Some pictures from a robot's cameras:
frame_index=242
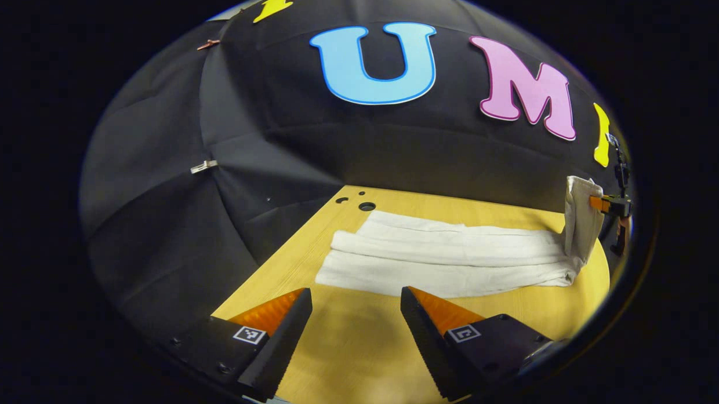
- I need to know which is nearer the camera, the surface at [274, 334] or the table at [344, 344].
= surface at [274, 334]
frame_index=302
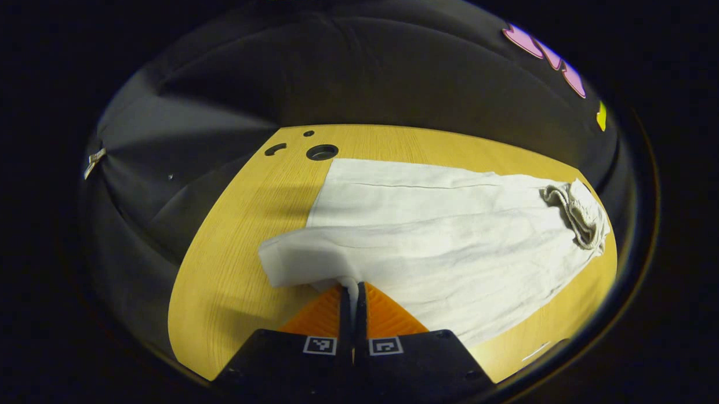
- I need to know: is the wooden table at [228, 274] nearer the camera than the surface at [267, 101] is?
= Yes
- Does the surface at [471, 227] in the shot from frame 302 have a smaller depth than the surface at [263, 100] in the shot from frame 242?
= Yes
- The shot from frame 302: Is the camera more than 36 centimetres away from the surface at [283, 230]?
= No
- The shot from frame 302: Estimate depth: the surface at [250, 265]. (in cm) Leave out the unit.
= 15.4
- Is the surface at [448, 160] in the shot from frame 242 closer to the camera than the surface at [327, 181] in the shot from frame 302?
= No
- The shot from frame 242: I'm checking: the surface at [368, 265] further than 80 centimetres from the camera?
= No
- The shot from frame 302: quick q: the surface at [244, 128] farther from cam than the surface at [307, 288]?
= Yes
